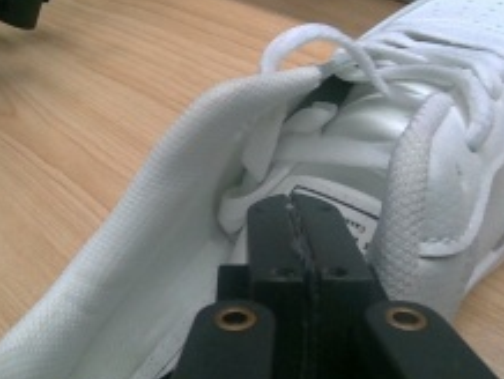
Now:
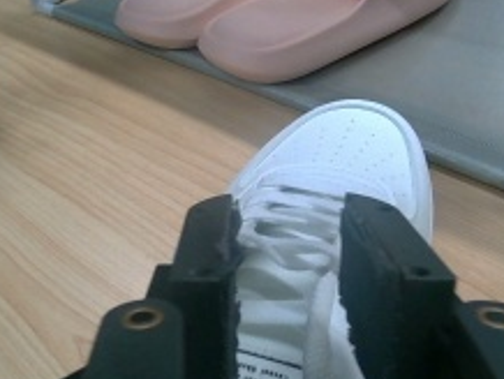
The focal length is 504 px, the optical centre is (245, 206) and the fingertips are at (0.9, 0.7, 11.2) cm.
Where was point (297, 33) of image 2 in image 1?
out of view
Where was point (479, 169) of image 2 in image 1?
out of view
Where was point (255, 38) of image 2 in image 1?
out of view
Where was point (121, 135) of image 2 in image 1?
[194, 32]
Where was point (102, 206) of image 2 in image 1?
[179, 98]
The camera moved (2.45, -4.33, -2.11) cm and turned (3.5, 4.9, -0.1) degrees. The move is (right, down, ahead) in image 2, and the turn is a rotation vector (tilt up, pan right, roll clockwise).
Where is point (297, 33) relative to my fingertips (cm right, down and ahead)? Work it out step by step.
In image 1: out of view, so can't triangulate
Estimated depth ≈ 34.3 cm
Right of the camera = (x - centre x) · depth / focal length = (297 - 245) · 34.3 / 504 = 3.5 cm
Down from the camera = (y - centre y) · depth / focal length = (33 - 206) · 34.3 / 504 = -11.8 cm
Offset = (right, down, depth) - fingertips = (3.5, -11.8, 34.3) - (0.9, 0.7, 11.2) = (2.6, -12.5, 23.1) cm
Would closing now pinch that exact spot? no
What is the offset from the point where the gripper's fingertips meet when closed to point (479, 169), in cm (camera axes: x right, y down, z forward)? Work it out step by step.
In image 1: out of view, so can't triangulate
Estimated depth ≈ 28.0 cm
Right of the camera = (x - centre x) · depth / focal length = (479 - 245) · 28.0 / 504 = 13.0 cm
Down from the camera = (y - centre y) · depth / focal length = (169 - 206) · 28.0 / 504 = -2.1 cm
Offset = (right, down, depth) - fingertips = (13.0, -2.1, 28.0) - (0.9, 0.7, 11.2) = (12.1, -2.8, 16.8) cm
Would closing now pinch that exact spot? no
